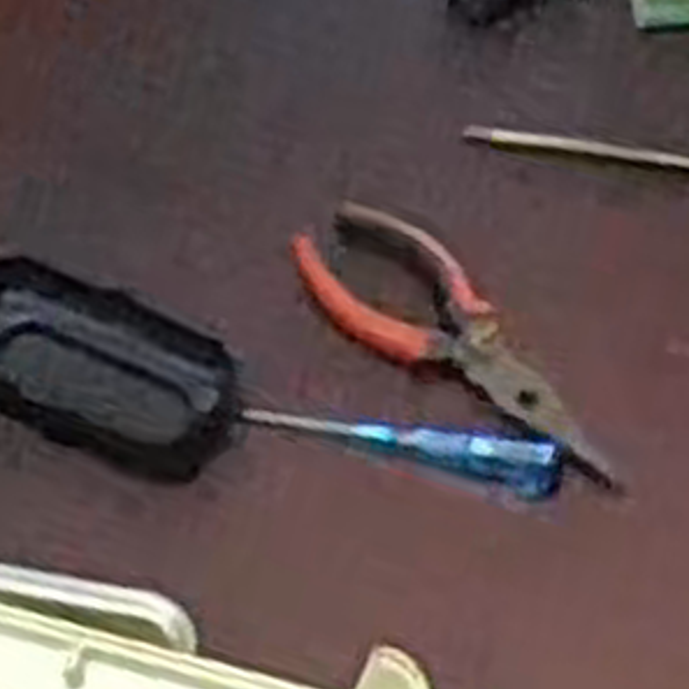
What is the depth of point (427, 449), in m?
0.633
